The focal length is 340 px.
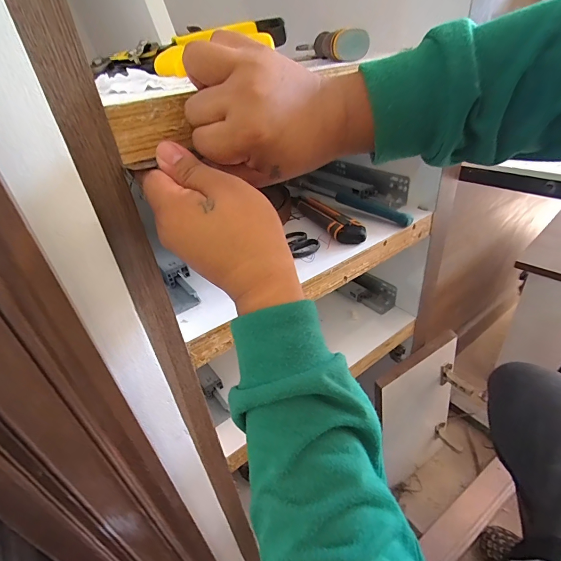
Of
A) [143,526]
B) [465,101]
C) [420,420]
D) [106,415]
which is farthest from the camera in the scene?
[420,420]

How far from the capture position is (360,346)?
2.017 feet

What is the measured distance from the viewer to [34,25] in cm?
18.6

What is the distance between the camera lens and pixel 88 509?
298 mm

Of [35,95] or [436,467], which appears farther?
[436,467]

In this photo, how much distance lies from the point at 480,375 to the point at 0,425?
1335 millimetres

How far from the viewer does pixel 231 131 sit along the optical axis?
22.5 centimetres

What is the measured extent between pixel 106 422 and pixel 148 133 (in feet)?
0.74

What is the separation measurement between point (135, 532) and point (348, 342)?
41.1cm

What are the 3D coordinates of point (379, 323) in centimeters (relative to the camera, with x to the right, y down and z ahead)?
(19.1, 8.2, 65.8)

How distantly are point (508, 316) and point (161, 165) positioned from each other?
4.540 ft

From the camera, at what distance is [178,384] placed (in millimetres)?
355

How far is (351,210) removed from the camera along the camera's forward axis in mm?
556

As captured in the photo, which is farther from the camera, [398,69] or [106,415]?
[106,415]

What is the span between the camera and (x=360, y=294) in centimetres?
69.8

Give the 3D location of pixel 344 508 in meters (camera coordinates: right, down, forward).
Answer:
(0.037, 0.131, 0.196)

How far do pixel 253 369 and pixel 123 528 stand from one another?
0.26 meters

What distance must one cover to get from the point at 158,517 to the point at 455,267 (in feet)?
2.88

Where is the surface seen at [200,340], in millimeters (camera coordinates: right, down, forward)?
(-83, 62, 355)

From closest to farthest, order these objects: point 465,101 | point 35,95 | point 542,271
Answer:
point 35,95, point 465,101, point 542,271

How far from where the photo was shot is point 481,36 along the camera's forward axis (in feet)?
0.72

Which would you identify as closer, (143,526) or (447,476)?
(143,526)

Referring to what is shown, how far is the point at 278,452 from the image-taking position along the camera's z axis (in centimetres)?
20.0
